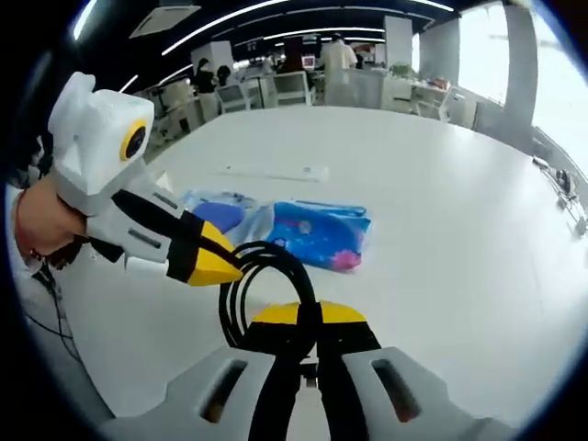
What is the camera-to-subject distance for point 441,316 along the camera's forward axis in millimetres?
159

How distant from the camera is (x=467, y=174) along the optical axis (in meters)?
0.349

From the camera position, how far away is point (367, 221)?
22.8cm

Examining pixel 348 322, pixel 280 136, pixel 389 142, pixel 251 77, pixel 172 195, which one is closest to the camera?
pixel 348 322

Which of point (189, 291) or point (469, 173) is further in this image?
point (469, 173)

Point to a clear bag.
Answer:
[216,215]

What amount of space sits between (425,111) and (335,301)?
2537 mm

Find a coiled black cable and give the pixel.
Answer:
(296,266)

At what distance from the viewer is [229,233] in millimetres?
275

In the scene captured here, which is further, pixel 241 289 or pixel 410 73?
pixel 410 73

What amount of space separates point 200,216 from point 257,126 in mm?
496

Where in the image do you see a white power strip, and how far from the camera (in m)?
[277,171], 0.403 m

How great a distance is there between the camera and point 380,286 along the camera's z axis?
20.3 cm

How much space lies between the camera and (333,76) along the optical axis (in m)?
1.164

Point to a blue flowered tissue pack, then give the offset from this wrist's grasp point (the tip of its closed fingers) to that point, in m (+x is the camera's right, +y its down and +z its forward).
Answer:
(322,234), offset (0.012, -0.029, 0.126)

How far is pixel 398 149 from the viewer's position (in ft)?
1.445

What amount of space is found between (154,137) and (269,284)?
16.094ft

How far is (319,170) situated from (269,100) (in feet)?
12.083

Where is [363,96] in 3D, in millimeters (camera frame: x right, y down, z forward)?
(421, -840, 1163)

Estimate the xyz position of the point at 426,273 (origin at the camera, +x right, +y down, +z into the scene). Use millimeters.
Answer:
(155, 75, 203)

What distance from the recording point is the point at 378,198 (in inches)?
12.23
